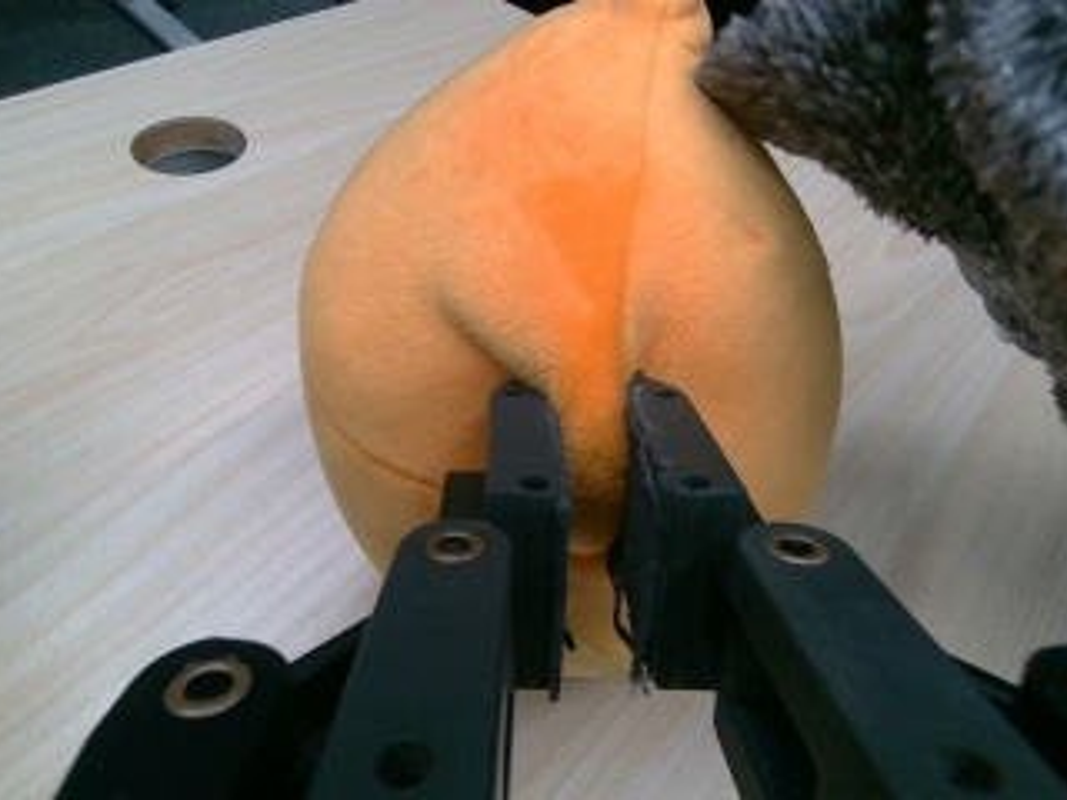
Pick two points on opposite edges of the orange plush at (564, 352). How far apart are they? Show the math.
Physical span ≈ 9.2 cm
Opposite edges: (326, 469), (812, 233)
Apparent span = sqrt((812 - 326)^2 + (469 - 233)^2) = 540 px
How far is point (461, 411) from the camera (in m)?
0.106
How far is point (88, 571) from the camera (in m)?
0.194
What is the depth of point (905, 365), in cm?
28.9
